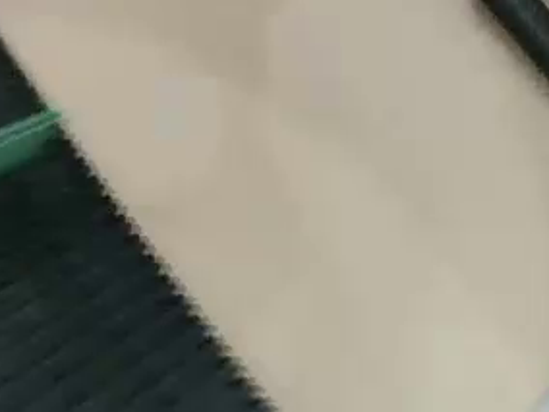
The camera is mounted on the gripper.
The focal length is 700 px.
1. Estimate how far the surface at (420,99) lies from the surface at (16,66) in the physical scene. In centimeters, please. Round it. Just the number.
39
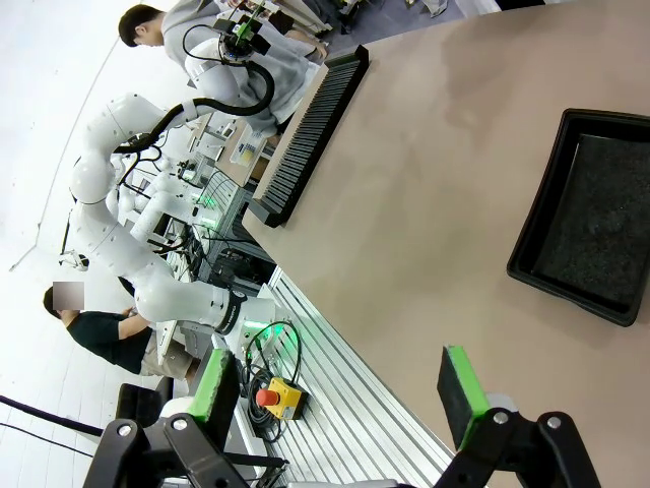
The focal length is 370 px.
2. Estimate how far the surface at (87,111) lies from the surface at (148,49) in the physical scene. In centimeters, please. Round it. Just the number.
116
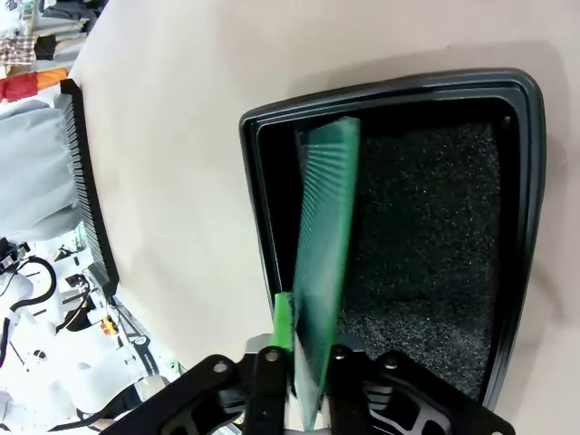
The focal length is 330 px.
3. Estimate how far the surface at (157,323) lies from the surface at (371,33) in the physical scene. In centimeters, please. Round it. Just the number.
55
